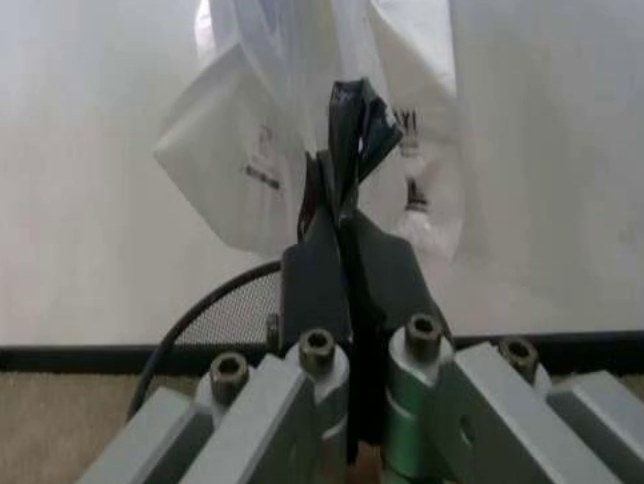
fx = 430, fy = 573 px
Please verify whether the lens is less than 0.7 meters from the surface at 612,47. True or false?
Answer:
True.
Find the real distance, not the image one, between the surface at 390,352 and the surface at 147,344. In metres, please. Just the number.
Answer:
0.752
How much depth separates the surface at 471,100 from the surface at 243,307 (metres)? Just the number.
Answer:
0.168
